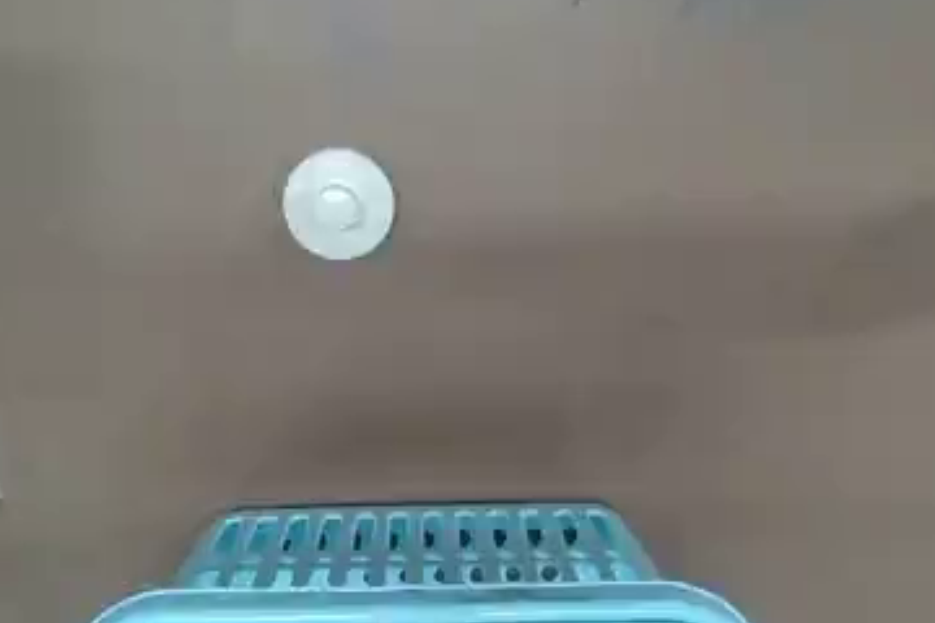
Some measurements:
the metal lid breadth (meters): 0.062
